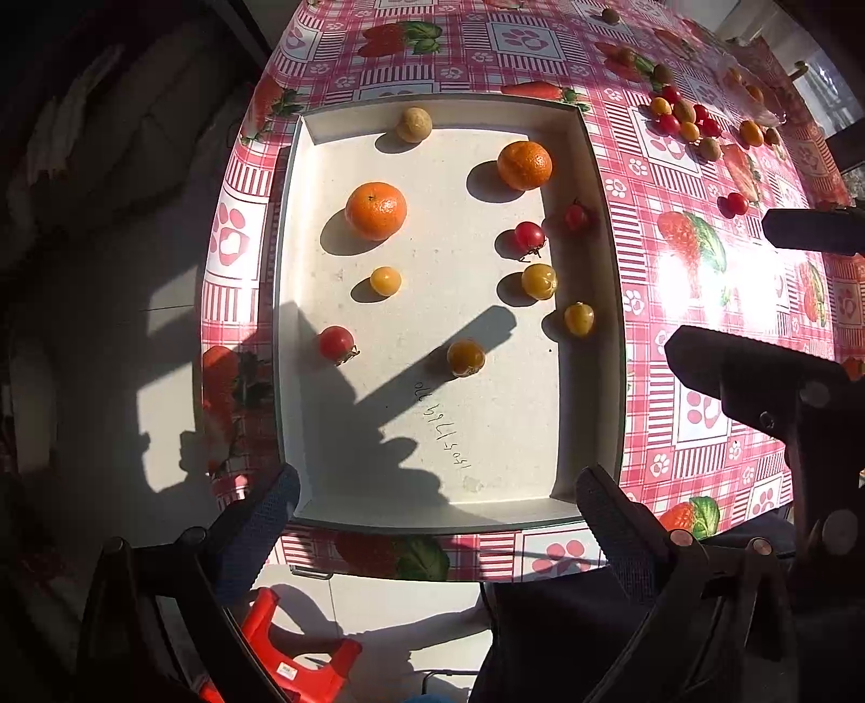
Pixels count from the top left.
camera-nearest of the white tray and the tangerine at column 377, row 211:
The tangerine
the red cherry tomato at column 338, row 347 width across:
0.022 m
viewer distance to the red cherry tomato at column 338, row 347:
0.198 m
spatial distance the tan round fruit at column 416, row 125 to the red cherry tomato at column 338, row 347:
0.168 m
